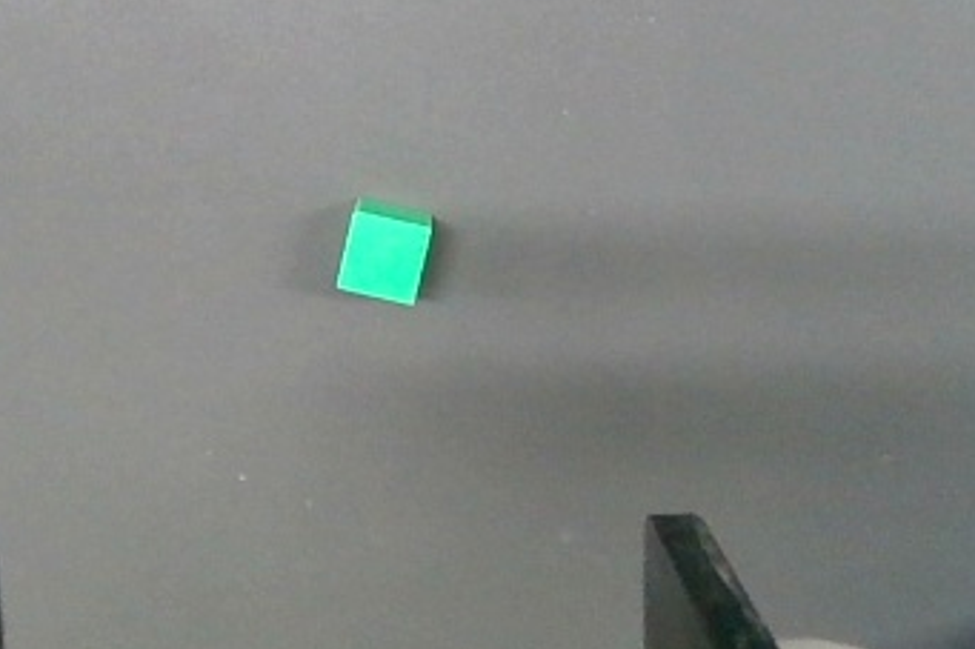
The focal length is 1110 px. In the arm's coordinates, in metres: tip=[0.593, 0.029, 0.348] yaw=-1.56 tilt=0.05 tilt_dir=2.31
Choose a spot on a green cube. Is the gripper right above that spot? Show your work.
Green cube: pixel (387, 253)
Where the gripper would land: (403, 218)
Gap right in the image ≈ -0.007 m
Gap up in the image ≈ -0.016 m
Image right, in the arm's axes = (cos(yaw), sin(yaw)) = (cos(-1.56), sin(-1.56)) = (0.011, -1.000)
Image up, in the arm's axes = (-sin(yaw), cos(yaw)) = (1.000, 0.011)
Move = gap right * image right + gap up * image up = -0.007 * (0.011, -1.000) + (-0.016) * (1.000, 0.011) = (-0.016, 0.007) m
Target = tip + move = (0.593, 0.029) + (-0.016, 0.007) = (0.577, 0.036) m
Length of the move = sqrt((-0.016)^2 + 0.007^2) = 0.017 m
Lined up (within 0.02 m)? 0.017 < 0.02, so yes
